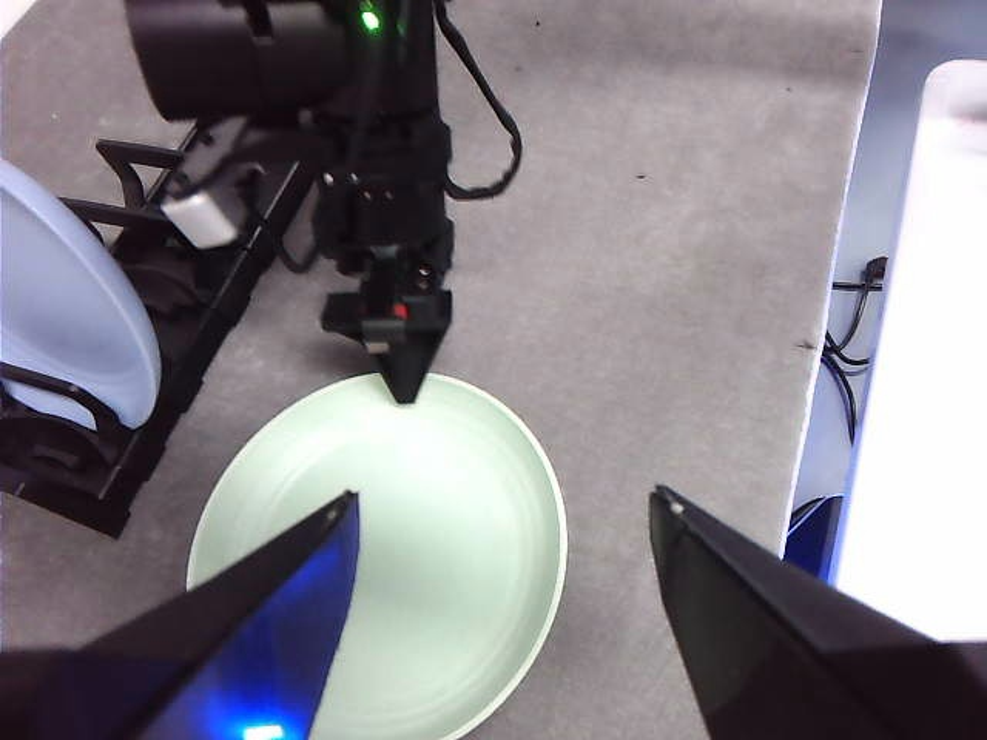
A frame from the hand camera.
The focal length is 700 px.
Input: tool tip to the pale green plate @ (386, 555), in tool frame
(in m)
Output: 0.066 left; 0.159 down; 0.211 forward
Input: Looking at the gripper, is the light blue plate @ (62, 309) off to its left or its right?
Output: left
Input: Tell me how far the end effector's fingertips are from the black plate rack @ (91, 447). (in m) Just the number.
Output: 0.385
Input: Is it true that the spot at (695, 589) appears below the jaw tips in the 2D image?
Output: yes
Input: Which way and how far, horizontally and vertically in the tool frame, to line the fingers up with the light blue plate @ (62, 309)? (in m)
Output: 0.254 left; 0.036 down
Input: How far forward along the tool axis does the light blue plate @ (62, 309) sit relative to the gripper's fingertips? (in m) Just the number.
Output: 0.276
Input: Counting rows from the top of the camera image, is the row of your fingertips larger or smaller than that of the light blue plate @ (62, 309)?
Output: larger
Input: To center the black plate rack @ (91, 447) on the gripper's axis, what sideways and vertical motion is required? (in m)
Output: 0.250 left; 0.121 down
